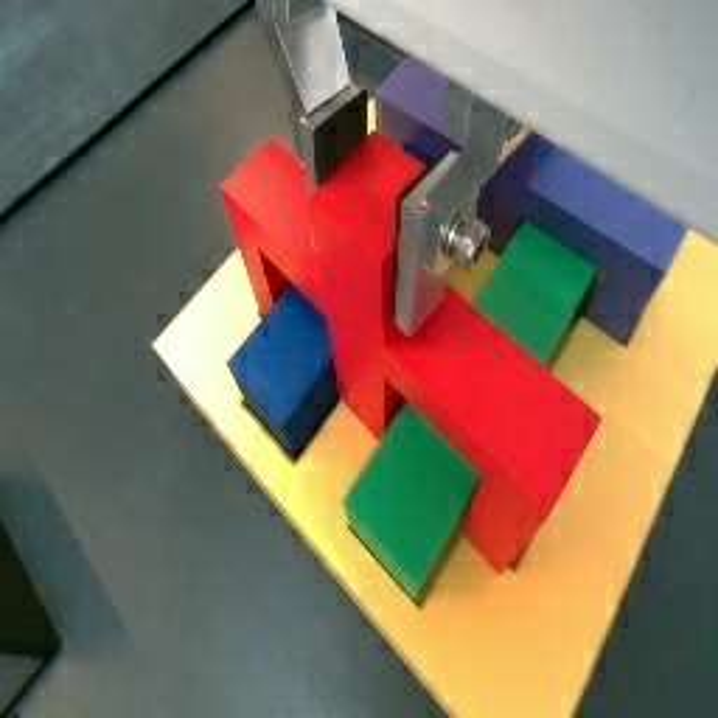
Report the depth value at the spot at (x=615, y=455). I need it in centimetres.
19.3

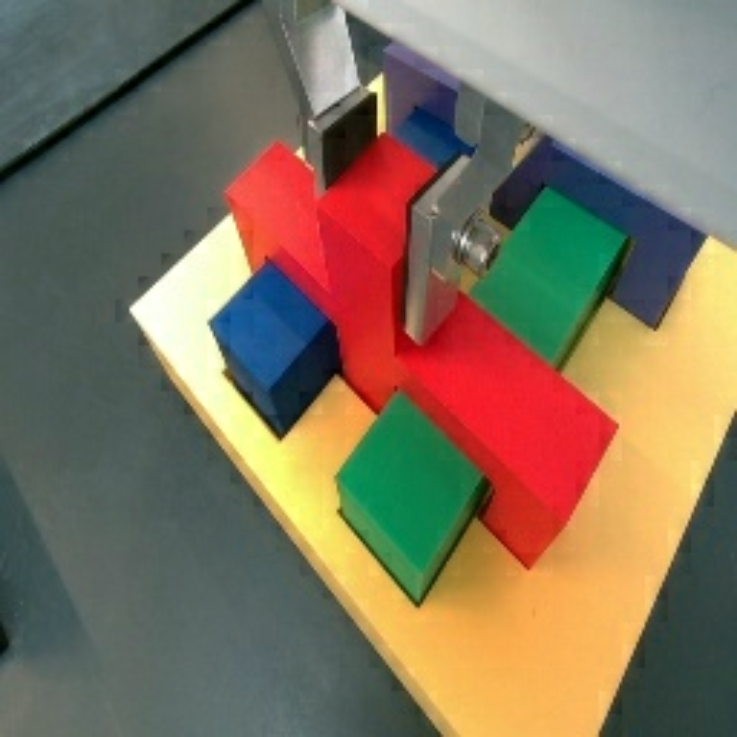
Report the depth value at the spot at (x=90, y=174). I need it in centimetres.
35.0

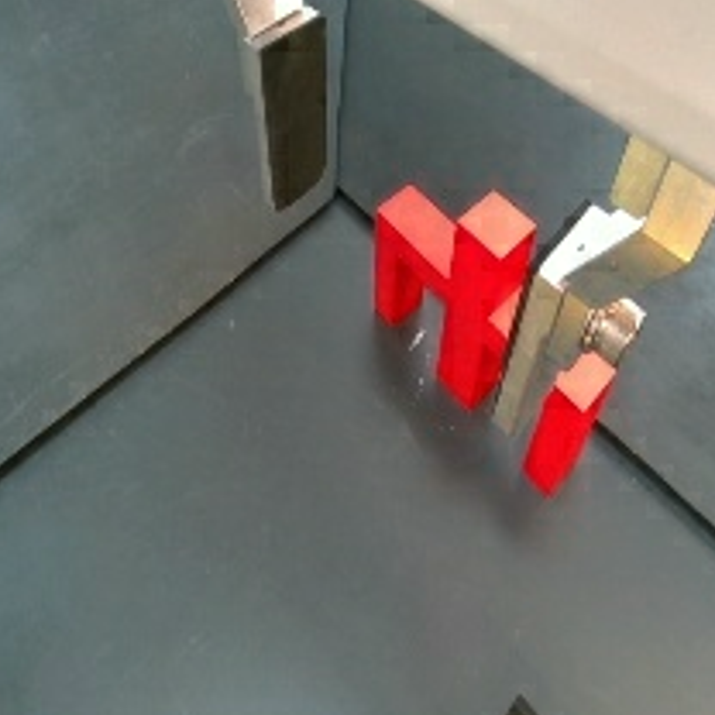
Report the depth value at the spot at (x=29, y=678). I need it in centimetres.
26.9

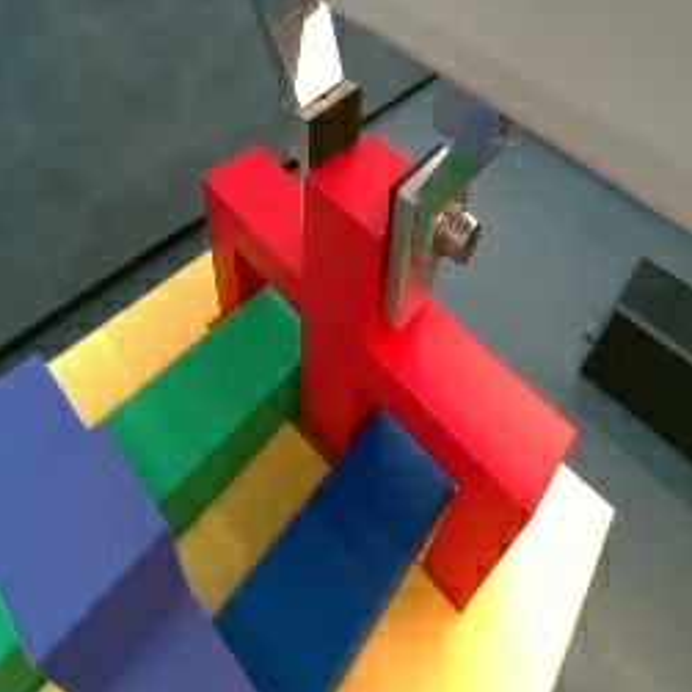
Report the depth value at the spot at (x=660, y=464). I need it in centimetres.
28.2

